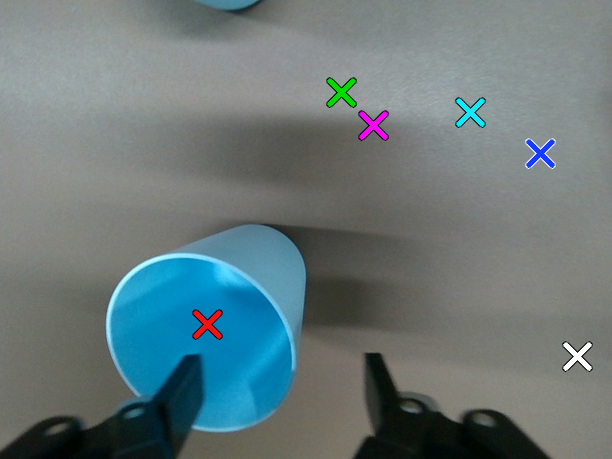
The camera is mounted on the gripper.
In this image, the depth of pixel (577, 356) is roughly 0.20 m.
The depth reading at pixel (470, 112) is 0.18 m.
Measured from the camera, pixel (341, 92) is 0.19 m away.
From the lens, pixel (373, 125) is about 0.19 m away.
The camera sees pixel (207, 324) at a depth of 0.20 m.
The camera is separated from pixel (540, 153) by 0.18 m.
